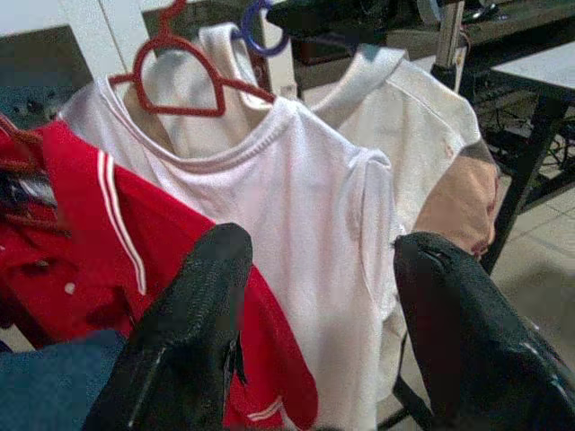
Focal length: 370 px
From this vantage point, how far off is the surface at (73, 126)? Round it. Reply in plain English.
I'd estimate 34 cm.
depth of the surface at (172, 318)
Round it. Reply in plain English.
Roughly 6 cm from the viewpoint.
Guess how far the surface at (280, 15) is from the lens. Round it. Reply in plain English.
About 28 cm from the camera.
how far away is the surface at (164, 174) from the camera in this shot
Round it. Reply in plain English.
34 cm, roughly.
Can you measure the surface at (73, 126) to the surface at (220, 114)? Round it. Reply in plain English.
My estimate is 15 cm.
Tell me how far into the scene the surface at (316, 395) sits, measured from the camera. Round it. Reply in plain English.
33 cm from the camera.
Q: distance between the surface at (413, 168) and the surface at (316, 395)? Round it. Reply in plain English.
Close to 23 cm.
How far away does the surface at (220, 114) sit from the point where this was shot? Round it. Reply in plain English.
About 31 cm from the camera.
